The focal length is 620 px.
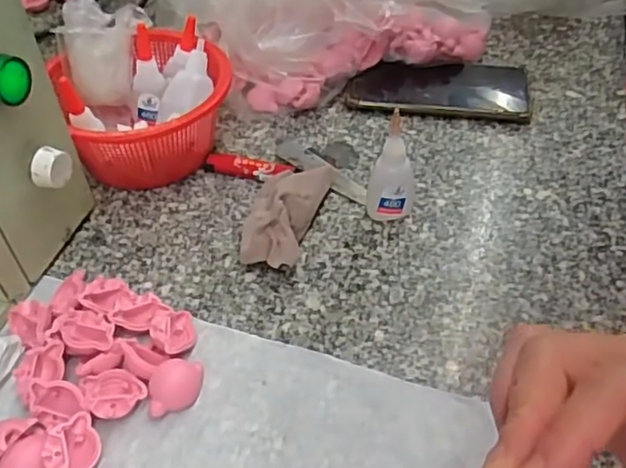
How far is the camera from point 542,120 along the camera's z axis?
0.555m

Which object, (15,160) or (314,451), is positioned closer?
(314,451)

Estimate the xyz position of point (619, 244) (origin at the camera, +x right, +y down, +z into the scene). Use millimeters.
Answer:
(221, 7, 448)

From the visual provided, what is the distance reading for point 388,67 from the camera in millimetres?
584

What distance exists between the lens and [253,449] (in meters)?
0.343

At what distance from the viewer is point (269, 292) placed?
0.422 metres

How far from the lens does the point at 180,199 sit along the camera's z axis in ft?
1.600

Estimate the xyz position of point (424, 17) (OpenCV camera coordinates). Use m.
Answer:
(0.103, -0.202, 0.578)

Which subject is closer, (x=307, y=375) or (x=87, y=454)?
(x=87, y=454)

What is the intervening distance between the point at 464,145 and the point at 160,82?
26.1 centimetres

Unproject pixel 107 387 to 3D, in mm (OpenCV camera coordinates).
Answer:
(-118, 88, 357)

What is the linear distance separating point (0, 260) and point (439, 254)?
11.41 inches

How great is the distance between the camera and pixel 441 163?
1.692 ft

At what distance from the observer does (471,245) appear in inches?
17.73

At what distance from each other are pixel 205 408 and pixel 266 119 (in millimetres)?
284

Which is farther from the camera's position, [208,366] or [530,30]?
[530,30]

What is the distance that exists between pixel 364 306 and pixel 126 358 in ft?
0.504

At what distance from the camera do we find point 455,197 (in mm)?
486

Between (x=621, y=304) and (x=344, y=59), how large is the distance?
317 mm

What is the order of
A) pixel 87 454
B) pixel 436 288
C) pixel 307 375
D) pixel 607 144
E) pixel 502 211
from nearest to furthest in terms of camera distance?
pixel 87 454 → pixel 307 375 → pixel 436 288 → pixel 502 211 → pixel 607 144

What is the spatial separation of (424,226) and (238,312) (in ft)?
0.505

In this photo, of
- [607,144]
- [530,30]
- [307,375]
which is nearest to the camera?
[307,375]

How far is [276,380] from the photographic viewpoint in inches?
14.73
